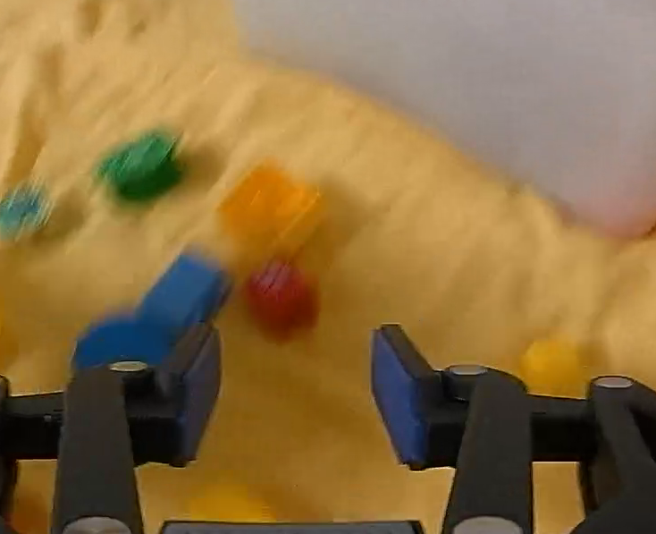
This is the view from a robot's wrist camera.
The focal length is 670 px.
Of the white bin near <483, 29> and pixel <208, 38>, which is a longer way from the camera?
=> pixel <208, 38>
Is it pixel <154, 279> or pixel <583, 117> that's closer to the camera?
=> pixel <583, 117>
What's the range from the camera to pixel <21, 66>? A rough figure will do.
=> 34 centimetres
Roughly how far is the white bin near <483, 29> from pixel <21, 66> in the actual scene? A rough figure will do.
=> 26 centimetres
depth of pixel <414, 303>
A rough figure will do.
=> 25 centimetres
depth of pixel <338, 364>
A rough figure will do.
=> 24 centimetres
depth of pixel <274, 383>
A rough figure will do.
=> 23 centimetres
